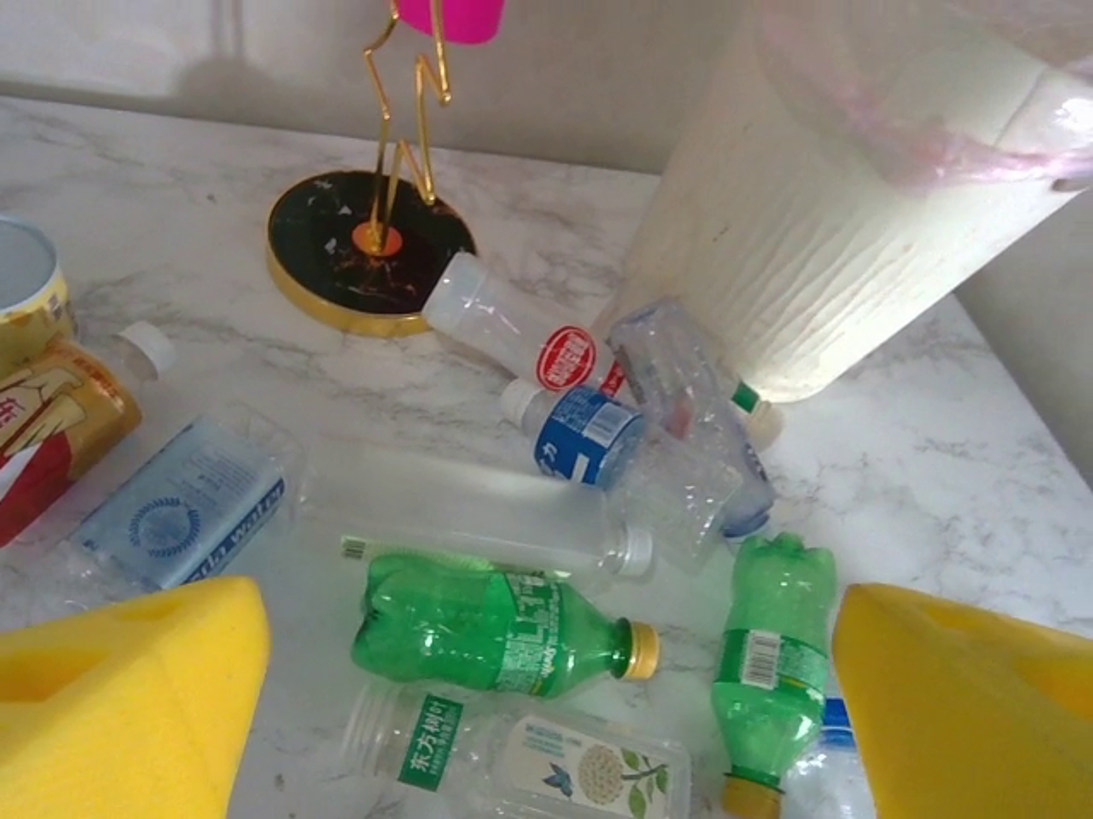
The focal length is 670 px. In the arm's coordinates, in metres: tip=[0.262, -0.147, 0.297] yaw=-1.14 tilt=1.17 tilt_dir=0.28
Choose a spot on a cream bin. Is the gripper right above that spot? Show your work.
Cream bin: pixel (837, 239)
Spot straight below the gripper: (350, 799)
Offset right in the picture ~ 0.227 m
Offset up in the picture ~ 0.298 m
Picture right, in the arm's axes = (cos(yaw), sin(yaw)) = (cos(-1.14), sin(-1.14)) = (0.418, -0.909)
Picture up, in the arm's axes = (-sin(yaw), cos(yaw)) = (0.909, 0.418)
Move = offset right * picture right + offset up * picture up = 0.227 * (0.418, -0.909) + 0.298 * (0.909, 0.418) = (0.366, -0.082) m
Target = tip + move = (0.262, -0.147) + (0.366, -0.082) = (0.628, -0.229) m
Length of the move = sqrt(0.366**2 + (-0.082)**2) = 0.375 m
Lined up (within 0.02 m)? 0.375 >= 0.02, so no
